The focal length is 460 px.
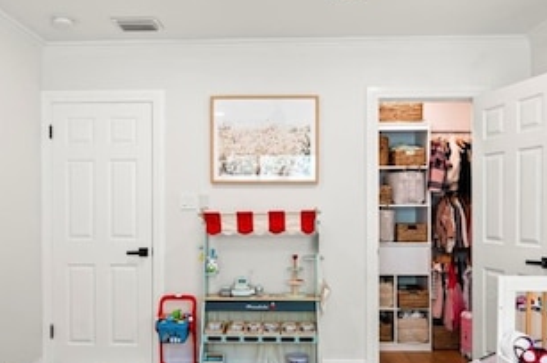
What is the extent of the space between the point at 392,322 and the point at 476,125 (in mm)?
1764

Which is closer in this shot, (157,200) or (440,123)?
(157,200)

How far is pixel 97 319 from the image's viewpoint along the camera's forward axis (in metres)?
3.32

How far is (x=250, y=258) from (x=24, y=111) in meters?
1.89

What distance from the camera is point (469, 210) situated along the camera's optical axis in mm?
4101

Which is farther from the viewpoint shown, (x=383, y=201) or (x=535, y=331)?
(x=383, y=201)

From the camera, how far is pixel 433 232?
13.6 ft

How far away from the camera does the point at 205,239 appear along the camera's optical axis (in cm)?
327

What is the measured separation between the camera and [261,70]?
345cm

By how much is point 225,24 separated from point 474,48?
179cm

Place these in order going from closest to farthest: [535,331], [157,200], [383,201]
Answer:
[535,331] → [157,200] → [383,201]

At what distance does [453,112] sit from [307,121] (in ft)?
5.50

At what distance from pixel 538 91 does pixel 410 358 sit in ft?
7.23

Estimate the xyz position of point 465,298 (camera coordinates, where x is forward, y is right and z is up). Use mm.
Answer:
(3945, 1681, -1036)

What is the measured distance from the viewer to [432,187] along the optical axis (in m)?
4.06

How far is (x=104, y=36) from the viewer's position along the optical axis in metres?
3.38

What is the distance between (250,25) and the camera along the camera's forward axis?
320cm

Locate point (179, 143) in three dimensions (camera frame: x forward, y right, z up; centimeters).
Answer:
(342, -70, 27)

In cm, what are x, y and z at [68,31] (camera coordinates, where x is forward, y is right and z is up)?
(328, -143, 102)

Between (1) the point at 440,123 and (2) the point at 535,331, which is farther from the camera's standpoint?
(1) the point at 440,123

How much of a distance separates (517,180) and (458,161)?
1.18m

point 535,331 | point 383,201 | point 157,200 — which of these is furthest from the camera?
point 383,201

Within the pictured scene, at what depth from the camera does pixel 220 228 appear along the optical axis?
125 inches
